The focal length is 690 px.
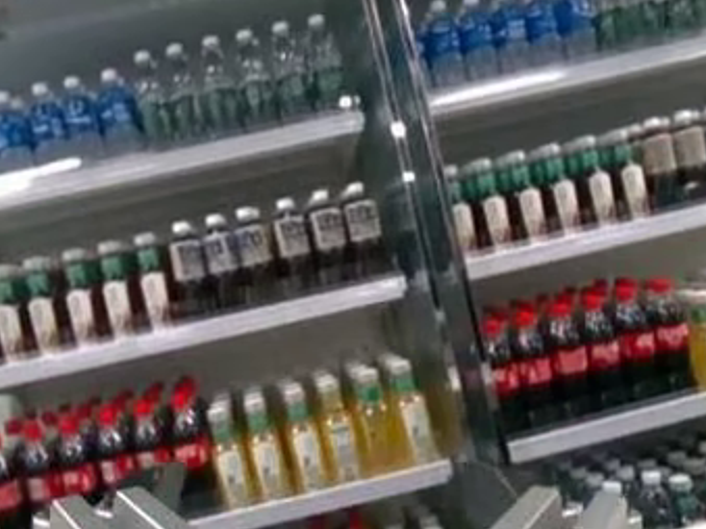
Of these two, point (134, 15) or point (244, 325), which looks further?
point (134, 15)

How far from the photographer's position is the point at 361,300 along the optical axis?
1341 mm

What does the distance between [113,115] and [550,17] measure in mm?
929

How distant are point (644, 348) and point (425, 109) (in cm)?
64.9

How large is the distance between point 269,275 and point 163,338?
24.3 cm

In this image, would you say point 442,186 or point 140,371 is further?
point 140,371

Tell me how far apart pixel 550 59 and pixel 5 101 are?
115.3 cm

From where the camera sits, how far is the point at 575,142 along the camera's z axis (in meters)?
1.494

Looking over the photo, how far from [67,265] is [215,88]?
45.4cm

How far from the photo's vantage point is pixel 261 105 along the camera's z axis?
1402 mm

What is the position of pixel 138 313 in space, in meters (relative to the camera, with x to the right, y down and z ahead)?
(-0.422, 0.096, 1.310)

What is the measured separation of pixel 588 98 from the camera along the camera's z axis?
64.65 inches

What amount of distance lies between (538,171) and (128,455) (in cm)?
99.8

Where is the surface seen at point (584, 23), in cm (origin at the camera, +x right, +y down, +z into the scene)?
(48.0, -50.2, 152.9)

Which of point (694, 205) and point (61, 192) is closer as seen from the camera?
point (61, 192)

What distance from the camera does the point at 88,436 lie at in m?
1.256

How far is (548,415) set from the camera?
4.535ft

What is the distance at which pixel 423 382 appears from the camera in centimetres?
137.2

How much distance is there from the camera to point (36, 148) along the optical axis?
1365 mm

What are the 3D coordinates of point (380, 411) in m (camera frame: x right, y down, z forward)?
(0.050, 0.287, 1.340)

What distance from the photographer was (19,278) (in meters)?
1.277
